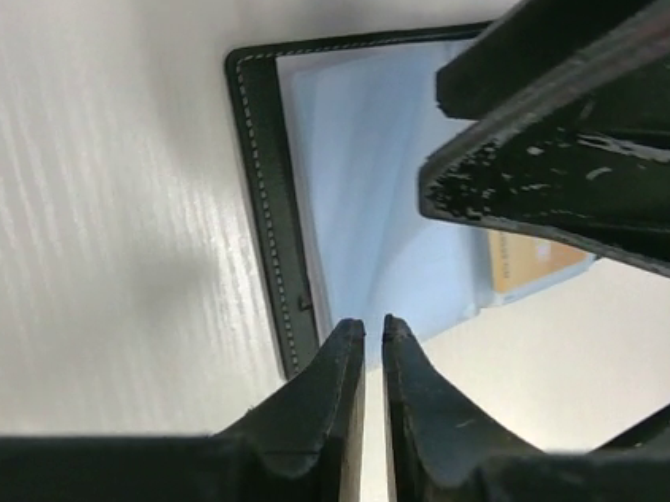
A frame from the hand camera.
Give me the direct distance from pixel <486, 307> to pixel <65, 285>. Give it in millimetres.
145
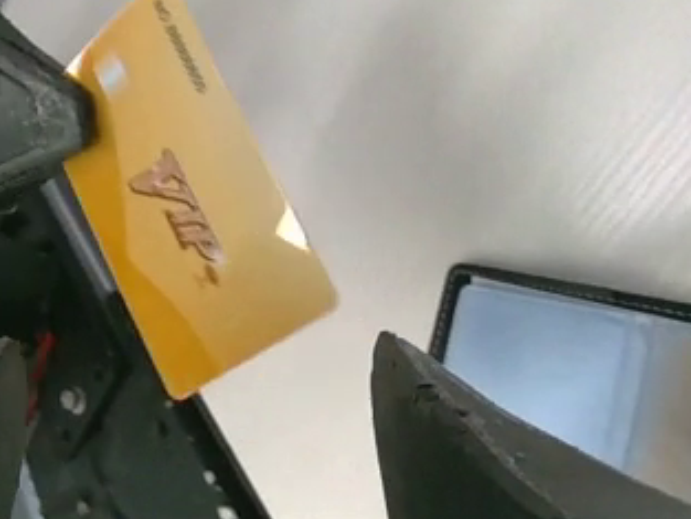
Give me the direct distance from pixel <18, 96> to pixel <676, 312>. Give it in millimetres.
174
